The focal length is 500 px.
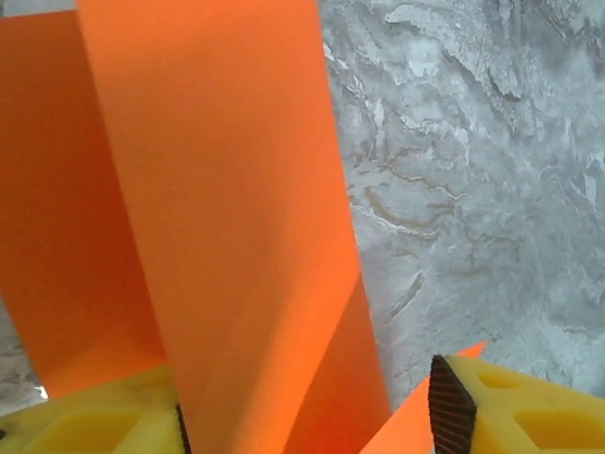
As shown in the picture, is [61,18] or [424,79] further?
[424,79]

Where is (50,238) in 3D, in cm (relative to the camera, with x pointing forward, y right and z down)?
(10.0, -5.0, 0.2)

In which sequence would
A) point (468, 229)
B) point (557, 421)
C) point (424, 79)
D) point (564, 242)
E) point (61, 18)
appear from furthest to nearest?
point (564, 242)
point (468, 229)
point (424, 79)
point (61, 18)
point (557, 421)

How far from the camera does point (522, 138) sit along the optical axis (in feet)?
0.848

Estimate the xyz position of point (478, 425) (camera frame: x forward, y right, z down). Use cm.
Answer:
(6.8, 2.4, 2.7)

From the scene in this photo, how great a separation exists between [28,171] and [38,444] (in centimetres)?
5.3

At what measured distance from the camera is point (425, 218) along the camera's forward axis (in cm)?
19.8

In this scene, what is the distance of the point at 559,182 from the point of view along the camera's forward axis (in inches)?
11.93

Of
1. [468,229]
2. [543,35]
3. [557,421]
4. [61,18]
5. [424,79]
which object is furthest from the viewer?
[543,35]

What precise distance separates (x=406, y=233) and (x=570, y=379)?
245mm

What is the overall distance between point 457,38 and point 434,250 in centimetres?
9.0

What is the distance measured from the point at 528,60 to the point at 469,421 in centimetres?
23.9

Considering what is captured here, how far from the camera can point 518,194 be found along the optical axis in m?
0.260

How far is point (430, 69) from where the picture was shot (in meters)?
0.190

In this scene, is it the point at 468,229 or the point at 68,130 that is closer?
the point at 68,130

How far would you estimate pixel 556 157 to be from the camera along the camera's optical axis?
11.65 inches

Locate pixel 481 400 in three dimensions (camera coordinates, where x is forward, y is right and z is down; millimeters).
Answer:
(72, 26, 25)

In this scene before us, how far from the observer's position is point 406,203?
187 mm

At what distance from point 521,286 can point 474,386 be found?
0.219 meters

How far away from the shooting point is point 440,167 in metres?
0.202

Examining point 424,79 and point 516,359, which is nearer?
point 424,79

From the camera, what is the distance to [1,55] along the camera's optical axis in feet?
0.295

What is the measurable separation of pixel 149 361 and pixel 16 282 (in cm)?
3.5
